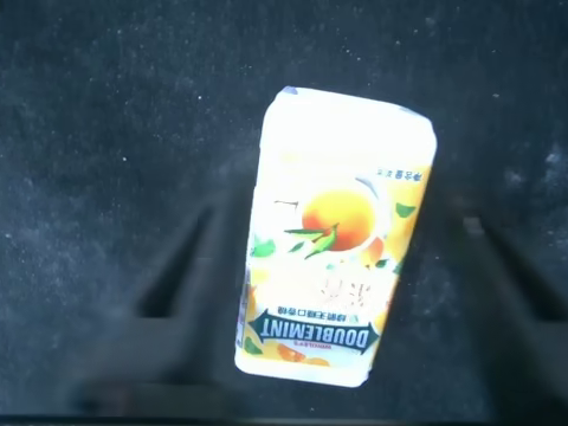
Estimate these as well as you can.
Along the viewing direction, how far away is the spot at pixel <407, 168>?
[A] 15.4 centimetres [B] 9.1 centimetres
Answer: B
Along the viewing direction, how far away is the spot at pixel <169, 192>?
[A] 30.8 centimetres [B] 8.6 centimetres [C] 13.2 centimetres [D] 20.1 centimetres
Answer: C
Along the viewing direction, how far away is the spot at pixel <393, 172>?
[A] 33.5 centimetres [B] 17.5 centimetres [C] 9.1 centimetres
Answer: C
Along the viewing direction, how far away is the spot at pixel <499, 327>?
[A] 9.3 centimetres [B] 13.7 centimetres [C] 6.3 centimetres
Answer: A
